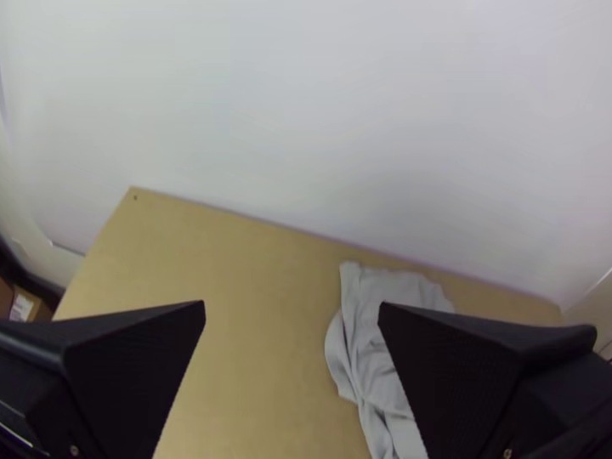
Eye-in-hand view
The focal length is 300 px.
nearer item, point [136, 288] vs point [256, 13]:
point [256, 13]
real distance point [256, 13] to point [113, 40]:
21.2 centimetres
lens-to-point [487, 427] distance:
4.3 centimetres
